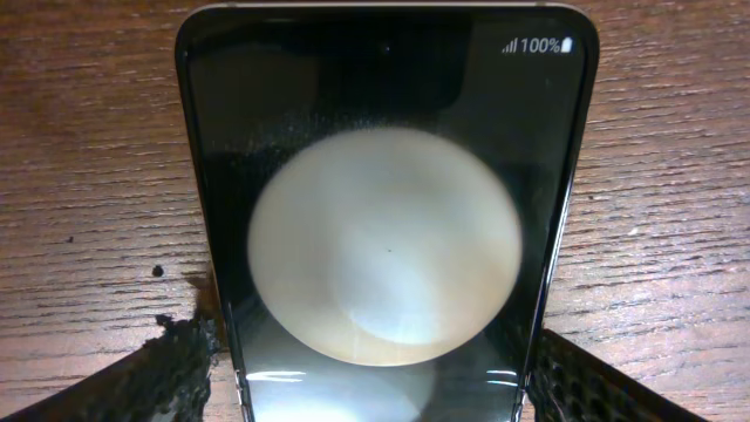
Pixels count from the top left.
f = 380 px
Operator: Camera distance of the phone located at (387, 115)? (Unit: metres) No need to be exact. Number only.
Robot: 0.07
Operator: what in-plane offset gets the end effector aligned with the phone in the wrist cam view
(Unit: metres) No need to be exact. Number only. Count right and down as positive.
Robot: 0.00, -0.06
